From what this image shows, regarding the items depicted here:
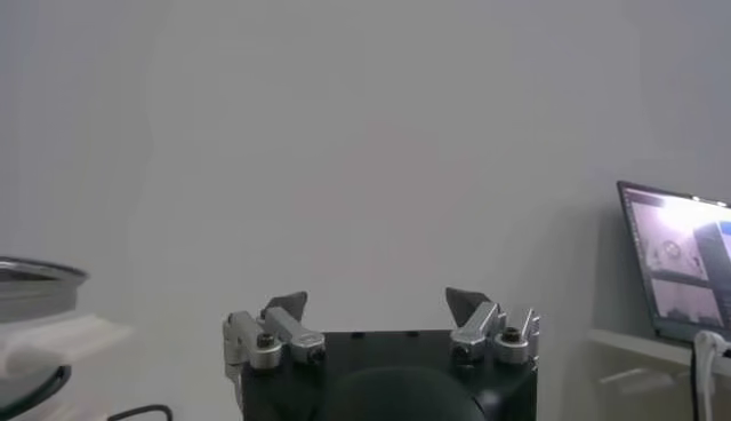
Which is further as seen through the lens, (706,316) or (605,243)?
(605,243)

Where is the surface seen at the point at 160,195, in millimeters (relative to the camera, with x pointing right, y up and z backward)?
(-313, 33, -563)

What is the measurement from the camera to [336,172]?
0.621m

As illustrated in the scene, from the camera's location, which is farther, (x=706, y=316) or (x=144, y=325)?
(x=706, y=316)

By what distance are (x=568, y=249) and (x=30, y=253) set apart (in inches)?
34.14

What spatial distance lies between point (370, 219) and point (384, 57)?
281 mm

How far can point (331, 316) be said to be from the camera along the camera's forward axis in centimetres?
59.1

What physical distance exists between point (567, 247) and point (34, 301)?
0.744m

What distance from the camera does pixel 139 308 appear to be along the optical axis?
537 millimetres

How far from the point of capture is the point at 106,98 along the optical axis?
56.3cm

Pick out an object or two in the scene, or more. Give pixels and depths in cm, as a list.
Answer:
- laptop [681,275]: 64.9 cm

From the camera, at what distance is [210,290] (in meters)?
0.560

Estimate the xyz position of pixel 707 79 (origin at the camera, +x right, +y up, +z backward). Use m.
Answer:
(0.696, 0.282, -0.765)

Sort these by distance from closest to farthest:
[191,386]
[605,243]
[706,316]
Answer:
1. [191,386]
2. [706,316]
3. [605,243]

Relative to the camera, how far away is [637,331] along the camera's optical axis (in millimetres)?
705

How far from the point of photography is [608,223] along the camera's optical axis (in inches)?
28.44

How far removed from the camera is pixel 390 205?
0.636 meters

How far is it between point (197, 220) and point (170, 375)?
22.5cm
